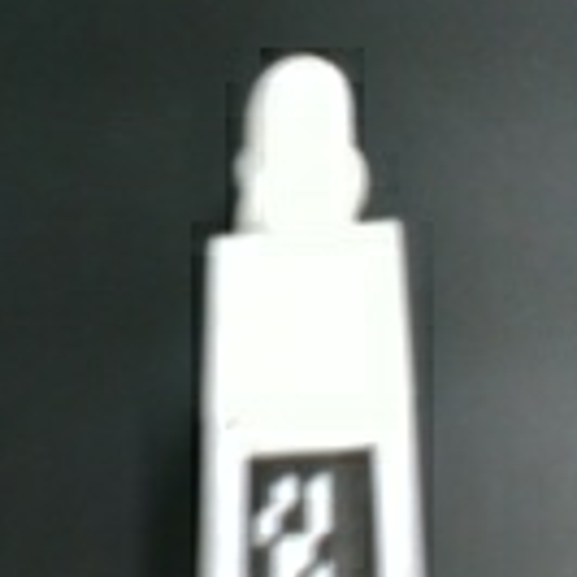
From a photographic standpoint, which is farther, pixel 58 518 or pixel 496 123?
pixel 496 123

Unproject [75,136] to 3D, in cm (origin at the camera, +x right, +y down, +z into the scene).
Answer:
(-6.3, -2.6, 20.1)

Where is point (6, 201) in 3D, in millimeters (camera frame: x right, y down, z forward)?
(-82, -14, 194)

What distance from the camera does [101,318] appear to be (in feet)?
0.609

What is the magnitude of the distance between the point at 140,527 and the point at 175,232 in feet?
0.160

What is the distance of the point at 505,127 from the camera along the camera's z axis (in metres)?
0.204

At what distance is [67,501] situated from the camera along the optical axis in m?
0.172

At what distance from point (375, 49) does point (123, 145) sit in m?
0.077

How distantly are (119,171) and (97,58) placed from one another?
0.081 ft

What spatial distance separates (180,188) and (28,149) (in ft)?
0.152

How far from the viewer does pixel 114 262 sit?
19.0 centimetres

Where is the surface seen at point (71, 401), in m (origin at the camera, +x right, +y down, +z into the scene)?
(-0.058, 0.017, 0.179)

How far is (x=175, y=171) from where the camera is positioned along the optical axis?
198mm

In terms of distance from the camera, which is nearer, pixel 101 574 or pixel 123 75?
pixel 101 574

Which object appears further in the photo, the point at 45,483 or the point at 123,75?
the point at 123,75

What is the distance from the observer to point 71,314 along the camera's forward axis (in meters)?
0.186

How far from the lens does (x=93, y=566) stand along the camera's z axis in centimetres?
16.8

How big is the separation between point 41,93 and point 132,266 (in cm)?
4.6

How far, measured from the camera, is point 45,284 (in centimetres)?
18.8

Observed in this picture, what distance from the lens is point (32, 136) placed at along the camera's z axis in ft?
0.657
